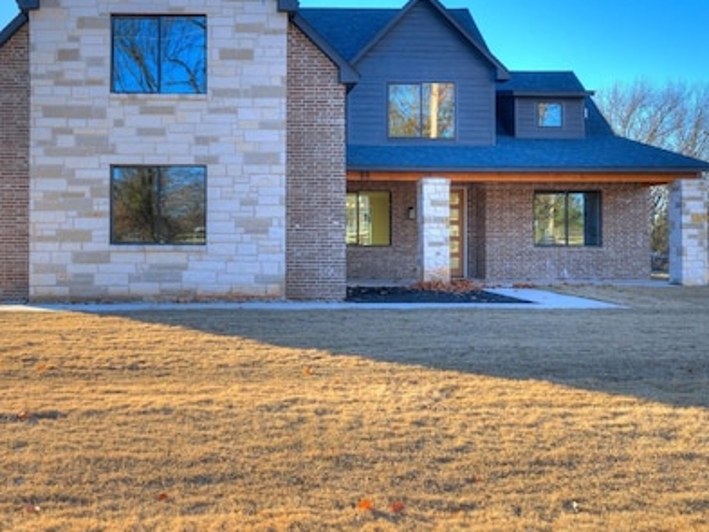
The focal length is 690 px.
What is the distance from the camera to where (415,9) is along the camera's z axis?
17967 mm

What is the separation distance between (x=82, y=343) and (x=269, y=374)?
299 cm

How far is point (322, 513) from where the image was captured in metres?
3.66

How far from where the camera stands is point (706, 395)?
6.14m

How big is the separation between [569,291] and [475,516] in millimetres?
12928

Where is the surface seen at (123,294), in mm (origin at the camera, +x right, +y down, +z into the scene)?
(-4478, 542, 13421)

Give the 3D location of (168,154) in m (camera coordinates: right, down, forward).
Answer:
(-3.61, -2.18, 13.28)

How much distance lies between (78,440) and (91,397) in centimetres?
125

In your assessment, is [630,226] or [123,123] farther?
[630,226]

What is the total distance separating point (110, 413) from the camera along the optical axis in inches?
215

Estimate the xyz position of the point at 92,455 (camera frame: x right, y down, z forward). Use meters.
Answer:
(-1.67, 1.20, 4.49)

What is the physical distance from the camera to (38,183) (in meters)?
13.2

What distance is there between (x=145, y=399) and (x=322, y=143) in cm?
870

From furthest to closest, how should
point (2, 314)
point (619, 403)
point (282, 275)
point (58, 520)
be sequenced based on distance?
point (282, 275), point (2, 314), point (619, 403), point (58, 520)

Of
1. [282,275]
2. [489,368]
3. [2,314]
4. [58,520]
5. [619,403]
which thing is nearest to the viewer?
[58,520]

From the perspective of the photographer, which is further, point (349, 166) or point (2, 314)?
point (349, 166)

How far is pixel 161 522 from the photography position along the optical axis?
3535 millimetres

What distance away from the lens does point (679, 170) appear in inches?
668

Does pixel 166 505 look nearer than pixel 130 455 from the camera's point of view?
Yes

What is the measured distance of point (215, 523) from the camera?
3.52 metres

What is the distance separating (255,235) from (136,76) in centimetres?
390

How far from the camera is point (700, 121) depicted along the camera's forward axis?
133 ft

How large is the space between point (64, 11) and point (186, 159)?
3706 millimetres
